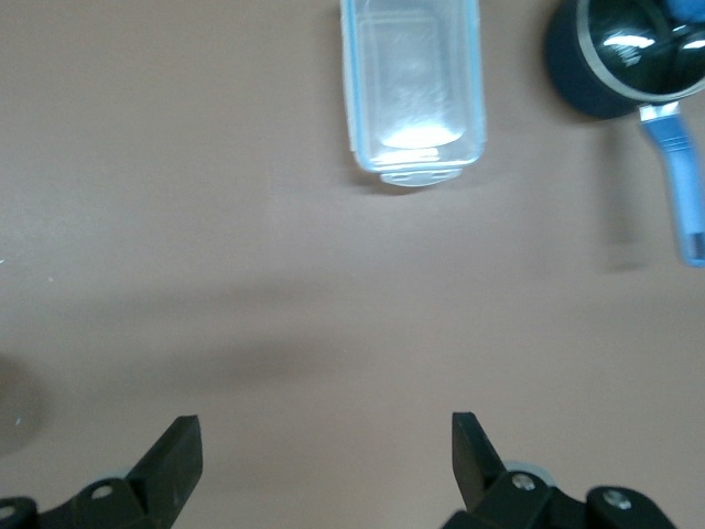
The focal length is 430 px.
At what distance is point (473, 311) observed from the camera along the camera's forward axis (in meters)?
0.521

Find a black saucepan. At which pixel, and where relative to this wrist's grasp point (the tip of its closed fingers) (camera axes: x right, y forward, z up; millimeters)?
[621, 55], offset (293, 282, 282)

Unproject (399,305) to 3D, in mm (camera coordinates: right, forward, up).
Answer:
(53, 516, -48)

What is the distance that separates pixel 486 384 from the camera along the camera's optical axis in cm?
52.9

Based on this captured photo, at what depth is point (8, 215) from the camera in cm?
48.4

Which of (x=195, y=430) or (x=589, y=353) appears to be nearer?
(x=195, y=430)

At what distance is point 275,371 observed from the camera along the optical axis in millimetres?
515

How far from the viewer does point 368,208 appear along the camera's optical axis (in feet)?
1.662

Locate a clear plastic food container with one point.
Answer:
(413, 94)

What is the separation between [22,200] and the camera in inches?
19.03

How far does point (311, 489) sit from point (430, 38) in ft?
1.774

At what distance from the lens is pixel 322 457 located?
52.6 cm

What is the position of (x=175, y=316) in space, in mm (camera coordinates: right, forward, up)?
(-213, 503, -60)

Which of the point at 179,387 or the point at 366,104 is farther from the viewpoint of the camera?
the point at 179,387

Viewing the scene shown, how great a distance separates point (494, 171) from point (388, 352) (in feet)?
0.829

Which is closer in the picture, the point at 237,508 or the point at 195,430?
the point at 195,430

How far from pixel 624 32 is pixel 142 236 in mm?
575

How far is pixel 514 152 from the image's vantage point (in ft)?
1.679

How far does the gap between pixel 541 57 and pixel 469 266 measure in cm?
26.2
